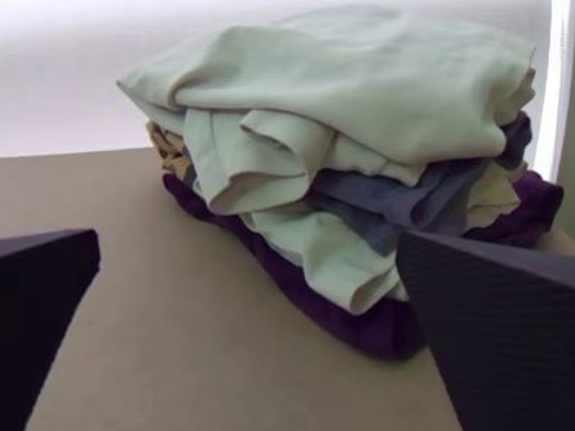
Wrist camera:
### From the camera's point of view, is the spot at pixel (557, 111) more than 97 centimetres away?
no

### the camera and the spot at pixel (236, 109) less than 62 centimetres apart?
yes

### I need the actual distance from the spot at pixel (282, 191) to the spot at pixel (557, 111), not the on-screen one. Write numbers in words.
sixty-two centimetres

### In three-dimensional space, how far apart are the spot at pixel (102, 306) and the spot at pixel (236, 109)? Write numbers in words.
sixteen centimetres

